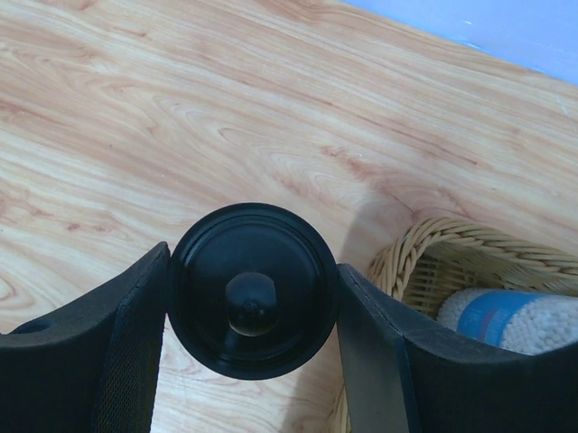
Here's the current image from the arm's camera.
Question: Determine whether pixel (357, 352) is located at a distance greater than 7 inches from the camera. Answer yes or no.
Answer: no

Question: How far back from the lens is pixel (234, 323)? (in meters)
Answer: Looks like 0.108 meters.

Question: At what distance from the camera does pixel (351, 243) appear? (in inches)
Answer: Roughly 12.0 inches from the viewpoint.

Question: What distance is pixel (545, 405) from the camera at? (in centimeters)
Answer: Around 4.5 centimeters.

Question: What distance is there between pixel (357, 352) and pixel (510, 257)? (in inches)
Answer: I get 7.1 inches.

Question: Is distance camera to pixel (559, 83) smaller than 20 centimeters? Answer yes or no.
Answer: no

